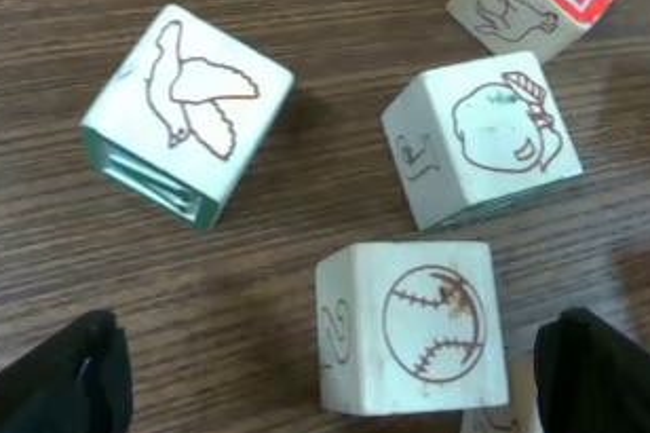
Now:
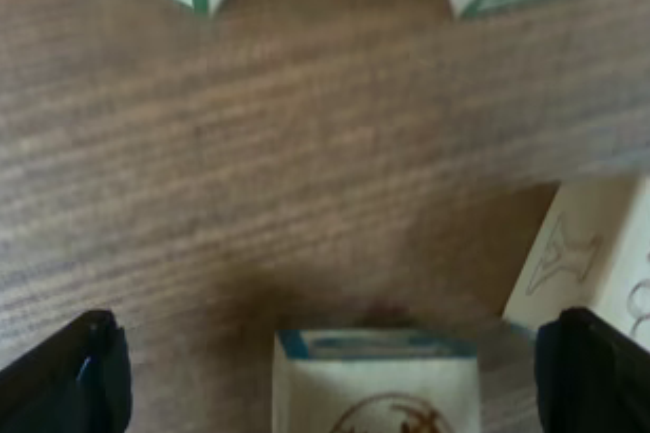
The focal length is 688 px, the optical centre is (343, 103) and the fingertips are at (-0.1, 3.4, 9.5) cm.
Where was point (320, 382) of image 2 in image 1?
out of view
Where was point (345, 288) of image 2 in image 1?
out of view
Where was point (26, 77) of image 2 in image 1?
[34, 285]
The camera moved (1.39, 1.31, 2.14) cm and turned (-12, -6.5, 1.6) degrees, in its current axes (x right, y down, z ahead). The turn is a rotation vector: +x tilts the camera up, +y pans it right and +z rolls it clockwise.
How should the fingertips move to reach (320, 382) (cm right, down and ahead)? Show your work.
Match in image 1: out of view, so can't triangulate
Depth ≈ 9.6 cm
Right of the camera = (x - centre x) · depth / focal length = (320 - 343) · 9.6 / 688 = -0.3 cm
Down from the camera = (y - centre y) · depth / focal length = (382 - 103) · 9.6 / 688 = 3.9 cm
From the fingertips = (right, down, depth) - fingertips = (-0.3, 3.9, 9.6) - (-0.1, 3.4, 9.5) = (-0.2, 0.5, 0.1) cm
Is that point where the fingertips would close? yes
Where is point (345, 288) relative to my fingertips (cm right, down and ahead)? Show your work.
Match in image 1: out of view, so can't triangulate
Depth ≈ 13.1 cm
Right of the camera = (x - centre x) · depth / focal length = (345 - 343) · 13.1 / 688 = 0.0 cm
Down from the camera = (y - centre y) · depth / focal length = (288 - 103) · 13.1 / 688 = 3.5 cm
From the fingertips = (right, down, depth) - fingertips = (0.0, 3.5, 13.1) - (-0.1, 3.4, 9.5) = (0.1, 0.1, 3.6) cm
Is that point where the fingertips would close? no
